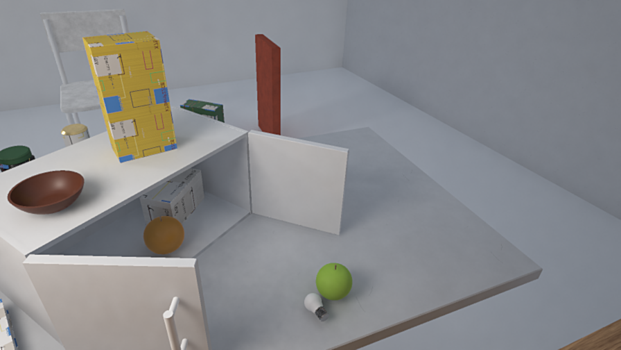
dist the surface at 509,39 to the box @ 174,197? -> 2.494 m.
Depth estimate for the box @ 174,197, please. -> 0.758 m.
camera distance: the bowl @ 46,192 less than the surface at 509,39? Yes or no? -> Yes.
Along the viewing direction, how far away is the bulb @ 316,306? -> 0.628 m.
Depth reading at the surface at 441,182? -> 2.406 m.
Compute the depth difference, the surface at 378,152 minus the surface at 257,138. -> 0.363 m.
Please report the distance between the lens and the surface at 127,107. -> 0.604 m.
